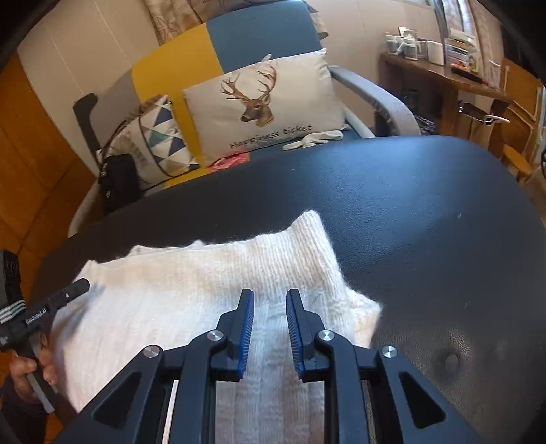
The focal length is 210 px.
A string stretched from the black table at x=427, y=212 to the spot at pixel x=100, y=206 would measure 43.7 inches.
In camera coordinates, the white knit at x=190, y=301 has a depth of 7.1 inches.
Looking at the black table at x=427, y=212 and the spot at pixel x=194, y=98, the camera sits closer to the black table at x=427, y=212.
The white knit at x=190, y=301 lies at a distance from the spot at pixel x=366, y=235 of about 7.0 inches.
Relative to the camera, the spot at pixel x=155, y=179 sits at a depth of 29.2 inches.
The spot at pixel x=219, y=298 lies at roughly 6.9 inches from the camera.
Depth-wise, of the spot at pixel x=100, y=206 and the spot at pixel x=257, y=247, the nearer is the spot at pixel x=257, y=247.
